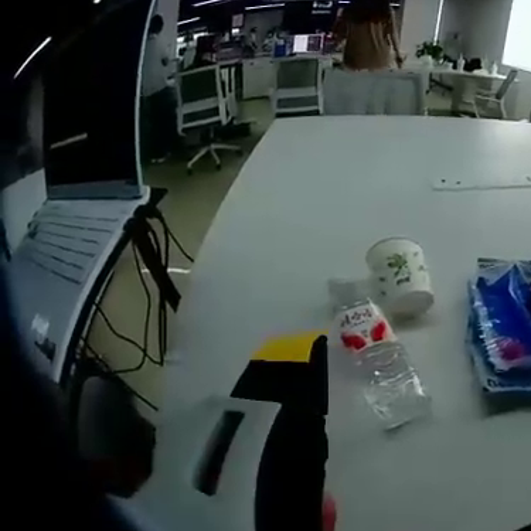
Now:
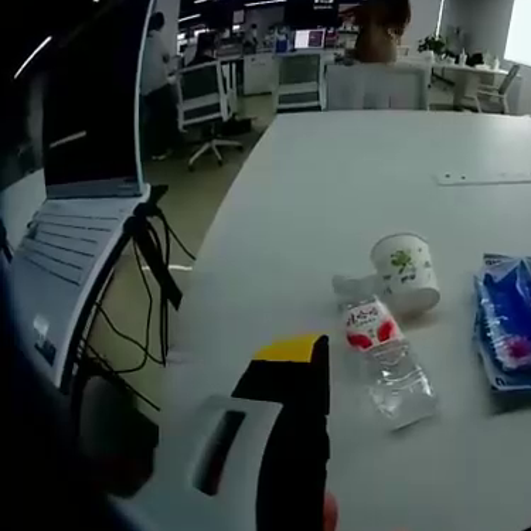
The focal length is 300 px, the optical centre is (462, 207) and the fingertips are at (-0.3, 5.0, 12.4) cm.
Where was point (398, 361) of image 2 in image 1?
[390, 362]
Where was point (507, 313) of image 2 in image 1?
[500, 316]
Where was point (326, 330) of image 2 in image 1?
[324, 331]
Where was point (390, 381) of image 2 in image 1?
[382, 382]
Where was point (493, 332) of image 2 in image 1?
[486, 334]
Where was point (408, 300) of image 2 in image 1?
[402, 303]
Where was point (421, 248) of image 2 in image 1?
[416, 252]
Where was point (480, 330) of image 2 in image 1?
[473, 333]
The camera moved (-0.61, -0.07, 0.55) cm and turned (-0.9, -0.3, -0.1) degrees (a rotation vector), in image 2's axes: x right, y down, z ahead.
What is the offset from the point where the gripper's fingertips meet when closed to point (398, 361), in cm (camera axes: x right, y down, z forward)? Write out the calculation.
Same point in image 1: (390, 362)
Lens distortion: too large to triangulate
Depth ≈ 23.7 cm
Right of the camera ≈ -5.7 cm
Down from the camera ≈ 13.7 cm
Offset = (right, down, depth) - fingertips = (-5.7, 13.7, 23.7) - (-0.3, 5.0, 12.4) = (-5.4, 8.7, 11.3) cm
Between the fingers? no
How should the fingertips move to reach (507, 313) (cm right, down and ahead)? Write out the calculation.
Same point in image 1: (500, 316)
Lens distortion: small
With the camera's turn undone = (500, 316) rotated by (0.9, 0.3, 0.1) degrees = (501, 311)
Disparity in x = 501 - 507 = -6 px, too small to triangulate
Depth ≈ 31.6 cm
Right of the camera ≈ 5.1 cm
Down from the camera ≈ 11.8 cm
Offset = (right, down, depth) - fingertips = (5.1, 11.8, 31.6) - (-0.3, 5.0, 12.4) = (5.4, 6.8, 19.2) cm
Between the fingers? no
